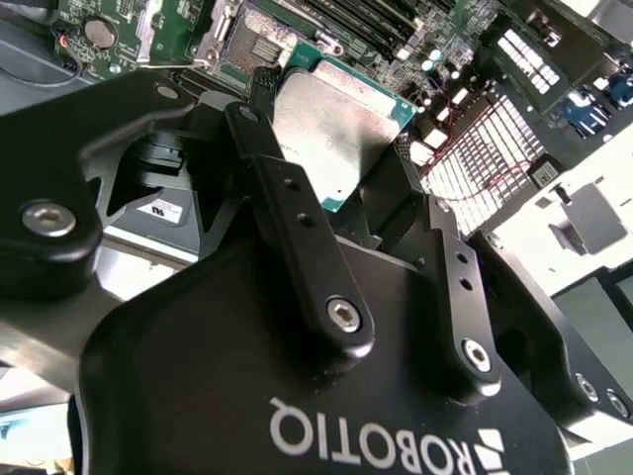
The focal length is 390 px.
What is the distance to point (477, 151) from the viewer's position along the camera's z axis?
28.8 centimetres

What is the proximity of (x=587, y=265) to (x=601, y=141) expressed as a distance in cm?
39.1

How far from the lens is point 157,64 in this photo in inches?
11.90

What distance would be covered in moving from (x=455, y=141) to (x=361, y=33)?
0.11m

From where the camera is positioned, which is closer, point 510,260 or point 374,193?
point 510,260

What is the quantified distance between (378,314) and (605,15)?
1.137 feet

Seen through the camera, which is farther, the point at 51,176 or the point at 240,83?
the point at 240,83

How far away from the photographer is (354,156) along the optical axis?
0.16 metres

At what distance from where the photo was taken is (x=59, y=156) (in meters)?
0.07

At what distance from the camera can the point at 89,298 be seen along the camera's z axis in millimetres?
69

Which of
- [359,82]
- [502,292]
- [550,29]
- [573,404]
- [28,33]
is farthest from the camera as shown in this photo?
[28,33]

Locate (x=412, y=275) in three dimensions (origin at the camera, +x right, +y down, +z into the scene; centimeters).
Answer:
(2.5, 1.0, 10.1)

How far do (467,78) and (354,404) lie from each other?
1.005 feet

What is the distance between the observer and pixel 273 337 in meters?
0.07

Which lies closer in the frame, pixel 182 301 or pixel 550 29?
pixel 182 301

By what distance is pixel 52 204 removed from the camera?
64 millimetres

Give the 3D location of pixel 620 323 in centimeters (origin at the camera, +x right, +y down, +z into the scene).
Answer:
(122.3, 34.7, 154.4)

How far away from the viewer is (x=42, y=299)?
64 millimetres

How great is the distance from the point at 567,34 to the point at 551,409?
0.23 m

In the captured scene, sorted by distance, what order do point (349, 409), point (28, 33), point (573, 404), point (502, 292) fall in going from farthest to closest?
point (28, 33) → point (502, 292) → point (573, 404) → point (349, 409)

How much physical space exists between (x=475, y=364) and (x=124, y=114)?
0.09 m

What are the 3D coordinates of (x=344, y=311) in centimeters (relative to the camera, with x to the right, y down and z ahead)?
(0.6, 1.4, 7.2)

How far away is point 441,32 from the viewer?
0.948 ft
